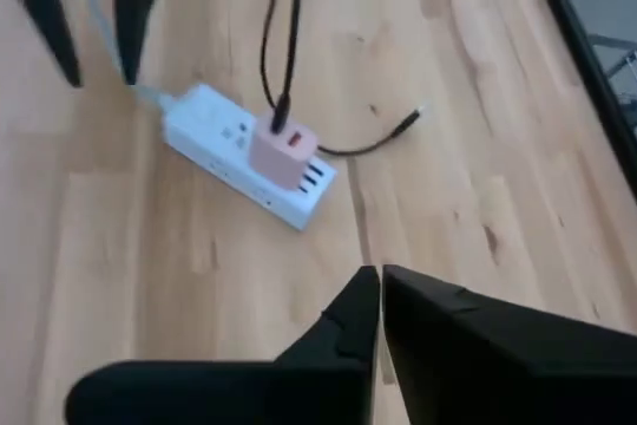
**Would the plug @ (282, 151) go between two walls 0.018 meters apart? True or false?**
false

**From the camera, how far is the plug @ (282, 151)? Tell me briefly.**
The plug @ (282, 151) lies at roughly 24.5 centimeters from the camera.

